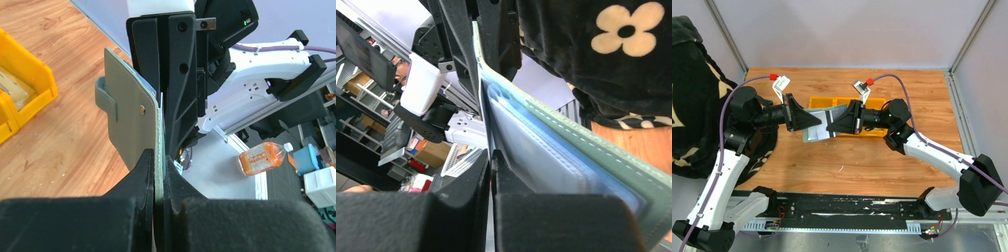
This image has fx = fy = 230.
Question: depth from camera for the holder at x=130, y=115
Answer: Around 6.6 inches

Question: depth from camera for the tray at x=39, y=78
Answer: Around 18.5 inches

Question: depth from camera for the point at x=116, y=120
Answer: Around 7.6 inches

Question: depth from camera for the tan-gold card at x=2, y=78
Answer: Around 17.8 inches

